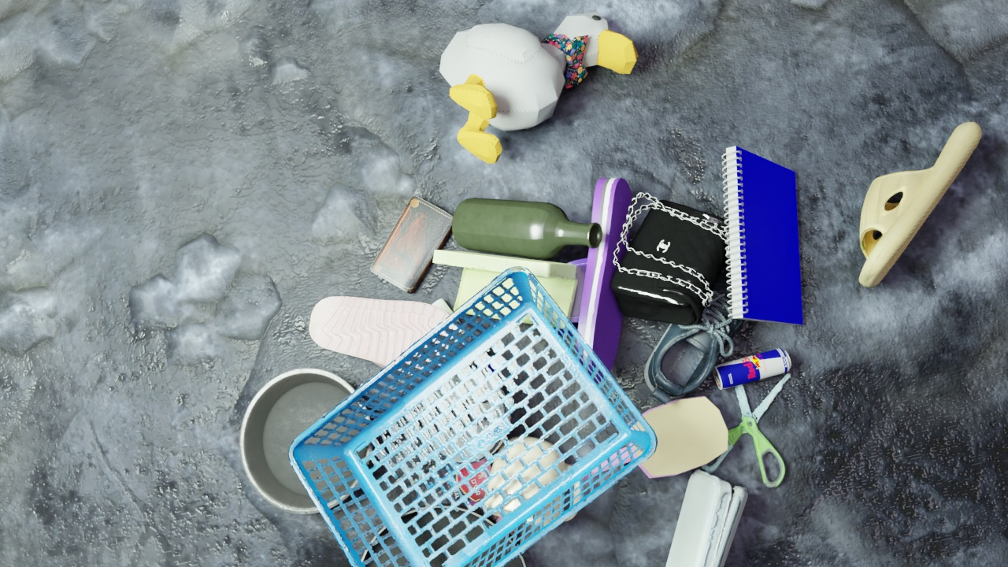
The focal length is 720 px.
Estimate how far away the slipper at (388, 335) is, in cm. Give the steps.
Edge pixels: (311, 311), (447, 316)
Physical size across the view ≈ 18.4 cm
Apparent size = √((447 − 311)² + (316 − 311)²) = 136 px
Distance from the camera = focal length × physical size / apparent size = 720 × 18.4 / 136 = 97.4 cm
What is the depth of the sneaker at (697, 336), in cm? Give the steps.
Edge pixels: (727, 297), (645, 380)
Physical size across the view ≈ 15.1 cm
Apparent size = √((727 − 645)² + (380 − 297)²) = 117 px
Distance from the camera = focal length × physical size / apparent size = 720 × 15.1 / 117 = 92.9 cm
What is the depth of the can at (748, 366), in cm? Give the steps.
Edge pixels: (715, 378), (790, 358)
Physical size across the view ≈ 10.1 cm
Apparent size = √((790 − 715)² + (378 − 358)²) = 78 px
Distance from the camera = focal length × physical size / apparent size = 720 × 10.1 / 78 = 93.2 cm
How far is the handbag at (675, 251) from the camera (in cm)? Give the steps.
Edge pixels: (682, 204), (652, 320)
Physical size across the view ≈ 15.0 cm
Apparent size = √((682 − 652)² + (320 − 204)²) = 120 px
Distance from the camera = focal length × physical size / apparent size = 720 × 15.0 / 120 = 90.0 cm
